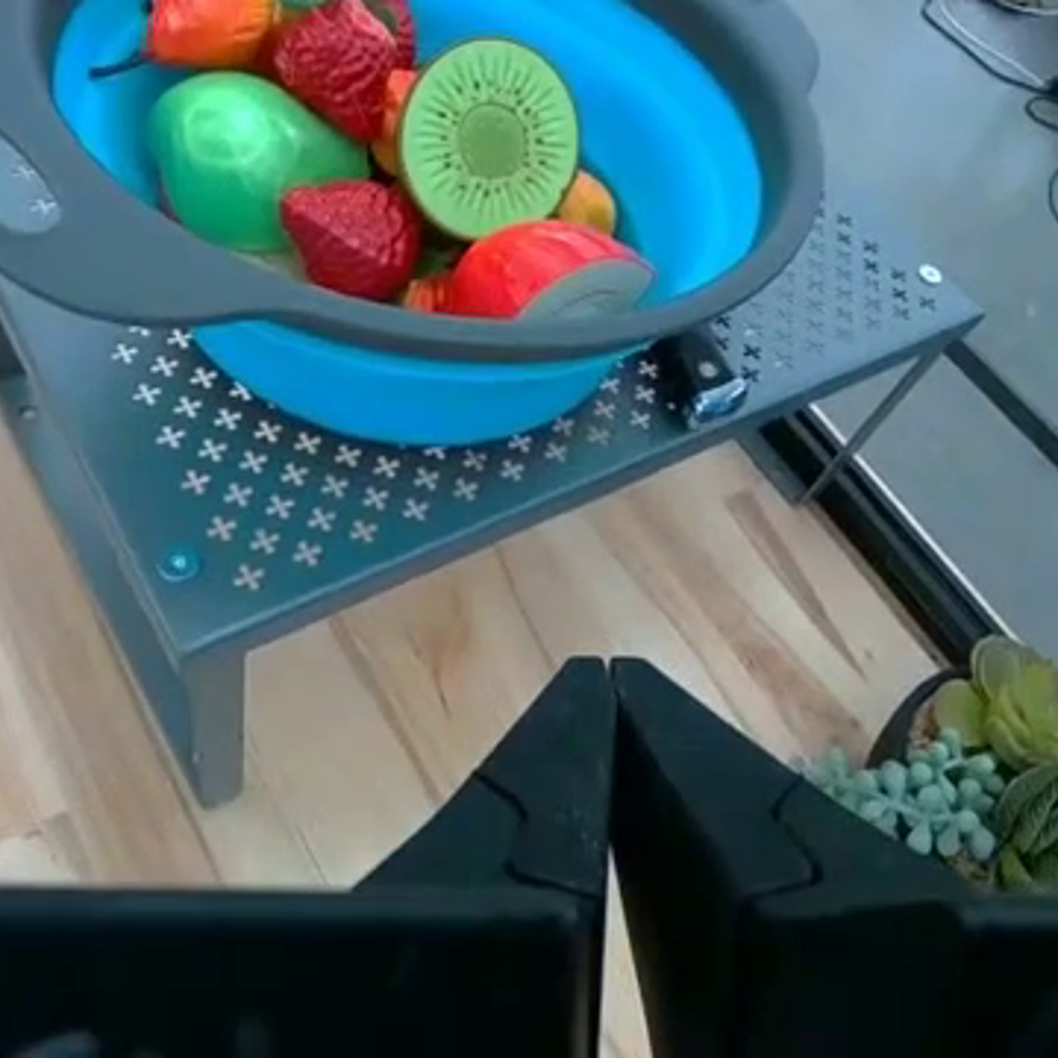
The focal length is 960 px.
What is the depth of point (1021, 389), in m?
1.997
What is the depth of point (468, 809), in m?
0.069
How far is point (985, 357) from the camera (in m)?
2.028
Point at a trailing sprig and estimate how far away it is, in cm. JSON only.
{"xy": [924, 794], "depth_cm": 31.9}
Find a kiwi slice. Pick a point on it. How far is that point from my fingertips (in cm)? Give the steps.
Where the fingertips would meet: pixel (613, 695), depth ~ 10.9 cm
Kiwi slice: pixel (489, 119), depth ~ 24.4 cm
Forward = object depth - fingertip depth = 24.4 - 10.9 = 13.5 cm
Right of the fingertips ~ -1.9 cm
Down from the fingertips ~ -12.4 cm
Total distance = sqrt(forward**2 + right**2 + down**2) = sqrt(13.5**2 + (-1.9)**2 + (-12.4)**2) = 18.4 cm
